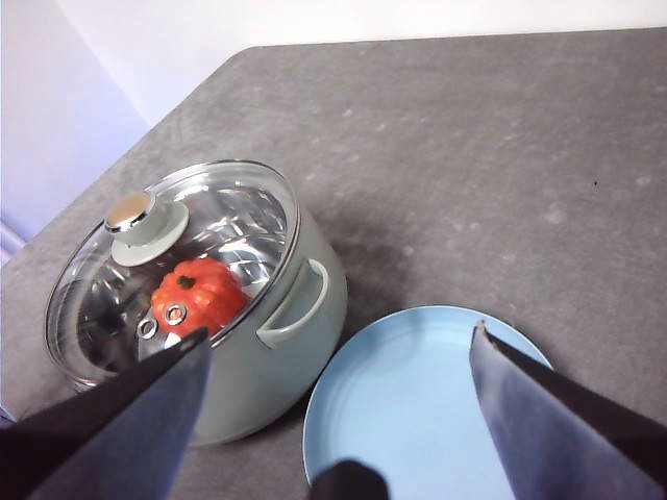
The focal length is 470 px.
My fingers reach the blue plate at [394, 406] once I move 0.044 m right, 0.193 m down and 0.202 m forward.
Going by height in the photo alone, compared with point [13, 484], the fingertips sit higher.
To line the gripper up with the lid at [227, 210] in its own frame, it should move 0.118 m left and 0.068 m down.
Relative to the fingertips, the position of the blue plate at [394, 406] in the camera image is lower.
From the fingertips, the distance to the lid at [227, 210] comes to 0.382 m.
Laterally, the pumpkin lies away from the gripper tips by 0.125 m left.
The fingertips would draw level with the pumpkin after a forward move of 0.253 m.
